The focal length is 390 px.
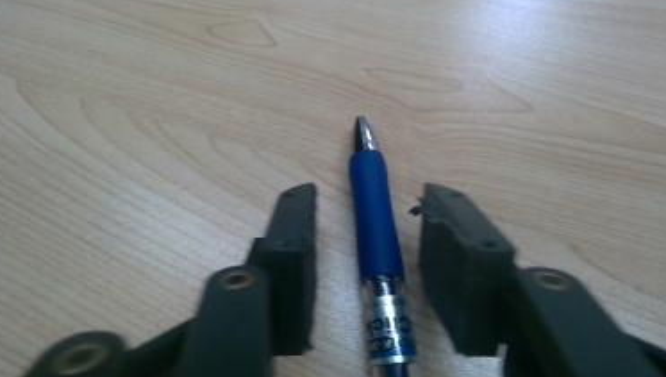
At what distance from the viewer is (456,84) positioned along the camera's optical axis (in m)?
0.144

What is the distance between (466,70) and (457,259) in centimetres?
9.9

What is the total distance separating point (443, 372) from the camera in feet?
0.314

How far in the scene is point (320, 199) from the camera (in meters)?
0.121

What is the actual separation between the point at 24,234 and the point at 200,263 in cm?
5.6

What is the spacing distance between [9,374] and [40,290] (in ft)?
0.070

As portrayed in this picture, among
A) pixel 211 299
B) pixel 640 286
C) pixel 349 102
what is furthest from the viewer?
pixel 349 102

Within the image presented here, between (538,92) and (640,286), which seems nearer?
(640,286)

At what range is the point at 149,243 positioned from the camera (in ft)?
0.377

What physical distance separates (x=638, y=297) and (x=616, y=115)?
0.066 metres

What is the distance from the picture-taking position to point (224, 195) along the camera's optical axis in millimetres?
122

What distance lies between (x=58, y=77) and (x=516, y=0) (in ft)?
0.626

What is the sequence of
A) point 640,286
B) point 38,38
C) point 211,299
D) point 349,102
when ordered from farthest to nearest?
1. point 38,38
2. point 349,102
3. point 640,286
4. point 211,299

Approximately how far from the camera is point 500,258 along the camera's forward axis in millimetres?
68

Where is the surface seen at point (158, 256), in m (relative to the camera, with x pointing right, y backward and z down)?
(-0.051, -0.113, 0.020)

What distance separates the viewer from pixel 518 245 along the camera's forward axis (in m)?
0.112

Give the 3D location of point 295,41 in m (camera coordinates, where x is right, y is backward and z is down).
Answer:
(-0.015, -0.157, -0.059)

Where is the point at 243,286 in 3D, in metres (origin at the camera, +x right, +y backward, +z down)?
(-0.015, -0.066, 0.017)

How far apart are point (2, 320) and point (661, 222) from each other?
190 mm

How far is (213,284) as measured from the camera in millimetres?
66

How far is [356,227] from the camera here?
0.110m

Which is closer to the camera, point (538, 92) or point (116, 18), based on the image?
point (538, 92)

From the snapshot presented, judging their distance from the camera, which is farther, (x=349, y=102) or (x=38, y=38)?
(x=38, y=38)
